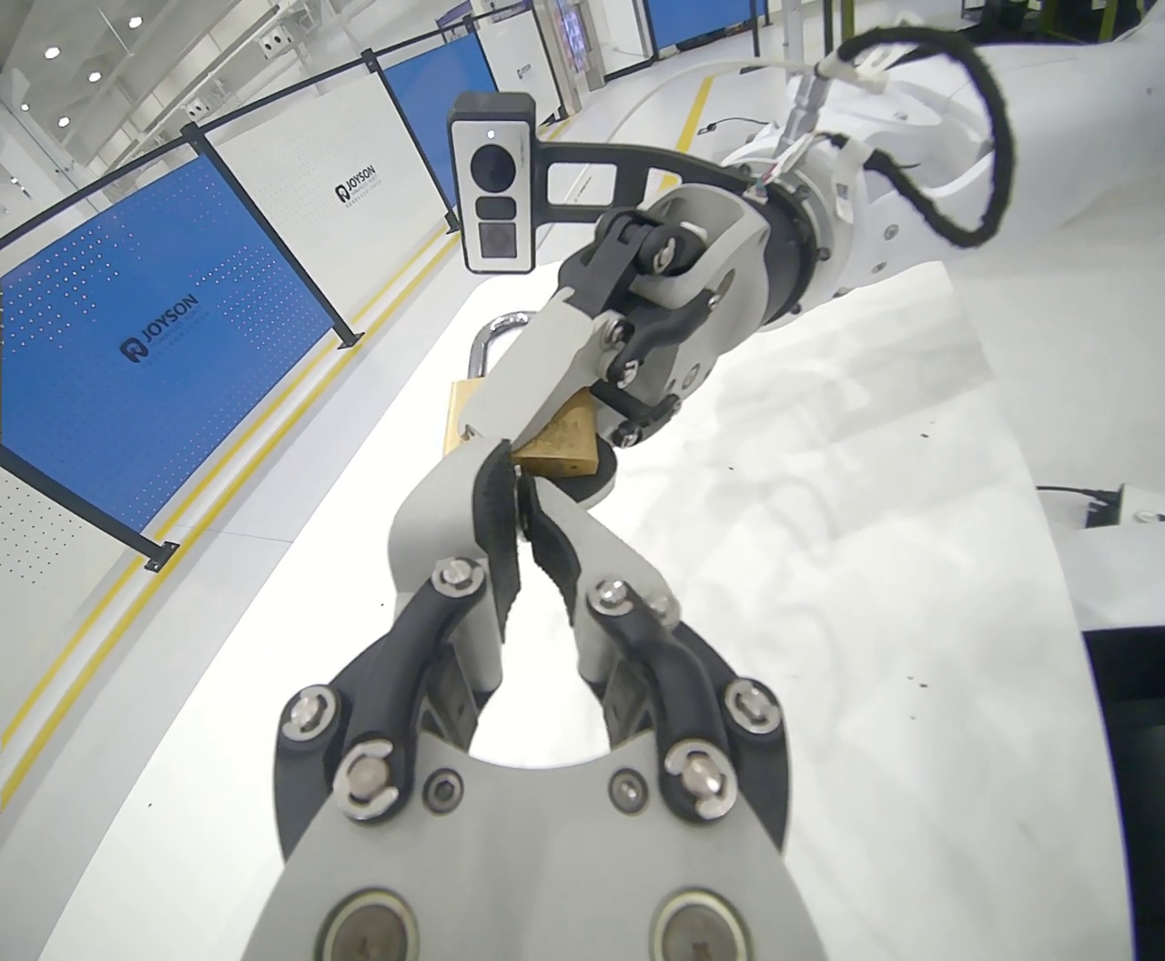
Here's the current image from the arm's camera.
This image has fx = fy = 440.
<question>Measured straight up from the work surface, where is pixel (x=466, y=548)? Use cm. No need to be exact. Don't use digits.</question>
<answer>Nineteen centimetres.</answer>
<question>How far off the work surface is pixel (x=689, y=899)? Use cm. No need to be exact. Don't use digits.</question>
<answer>Twenty centimetres.</answer>
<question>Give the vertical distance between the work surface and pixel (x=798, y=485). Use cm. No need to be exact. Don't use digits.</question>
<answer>Zero centimetres.</answer>
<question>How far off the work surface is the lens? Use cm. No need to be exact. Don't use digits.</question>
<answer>Twenty-seven centimetres.</answer>
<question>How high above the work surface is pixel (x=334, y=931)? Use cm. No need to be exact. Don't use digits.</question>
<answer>Twenty-one centimetres.</answer>
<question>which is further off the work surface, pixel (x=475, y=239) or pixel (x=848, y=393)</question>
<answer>Pixel (x=475, y=239).</answer>
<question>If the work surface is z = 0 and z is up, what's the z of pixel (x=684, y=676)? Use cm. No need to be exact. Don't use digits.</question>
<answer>Nineteen centimetres.</answer>
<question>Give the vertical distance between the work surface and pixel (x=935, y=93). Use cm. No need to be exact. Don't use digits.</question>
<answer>Eighteen centimetres.</answer>
